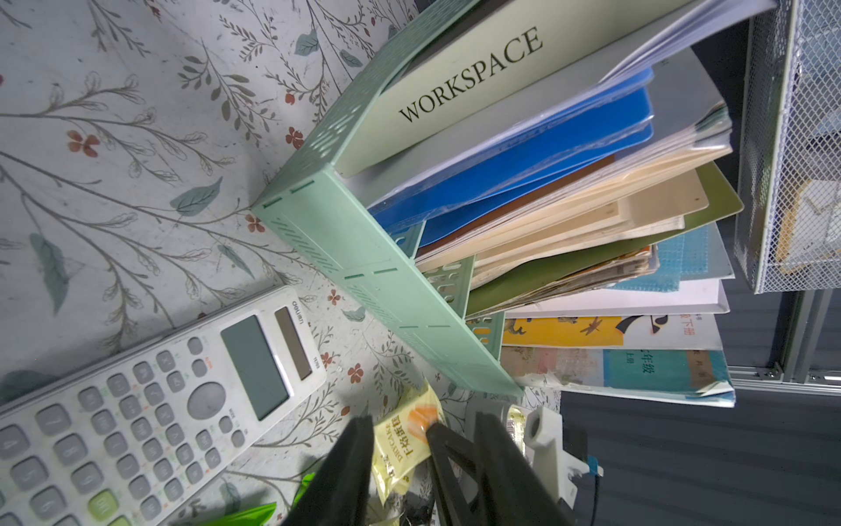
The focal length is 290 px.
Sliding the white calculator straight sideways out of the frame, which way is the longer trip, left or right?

right

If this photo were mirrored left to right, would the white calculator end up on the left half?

no

